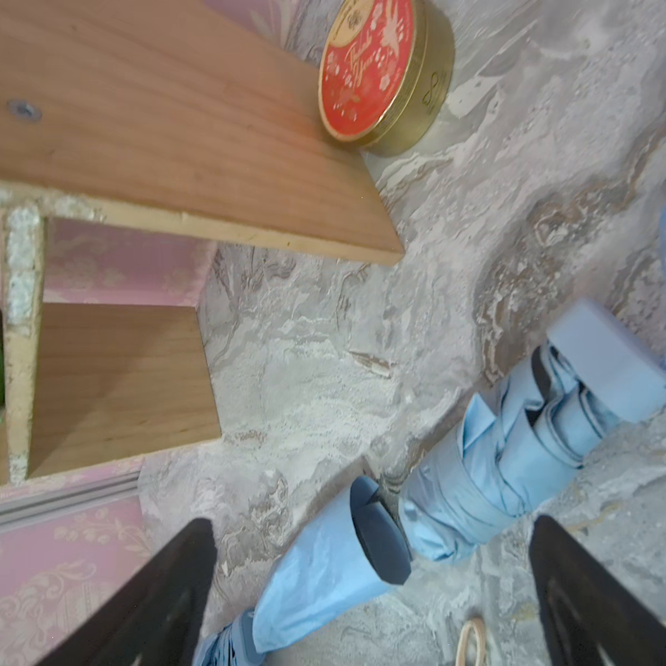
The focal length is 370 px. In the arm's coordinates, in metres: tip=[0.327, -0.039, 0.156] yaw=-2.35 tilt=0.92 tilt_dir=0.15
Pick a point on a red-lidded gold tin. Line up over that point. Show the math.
Red-lidded gold tin: pixel (388, 49)
Spot straight below the gripper: (534, 456)
Offset right in the image ≈ -0.088 m
Offset up in the image ≈ 0.217 m
Image right, in the arm's axes = (cos(yaw), sin(yaw)) = (cos(-2.35), sin(-2.35)) = (-0.703, -0.711)
Image up, in the arm's axes = (-sin(yaw), cos(yaw)) = (0.711, -0.703)
Move = offset right × image right + offset up × image up = -0.088 × (-0.703, -0.711) + 0.217 × (0.711, -0.703) = (0.216, -0.090) m
Goal = tip + move = (0.327, -0.039) + (0.216, -0.090) = (0.543, -0.129) m
Distance to move = √(0.216² + (-0.090)²) = 0.234 m
Lined up before the move (within 0.02 m)? 0.234 ≥ 0.02, so no
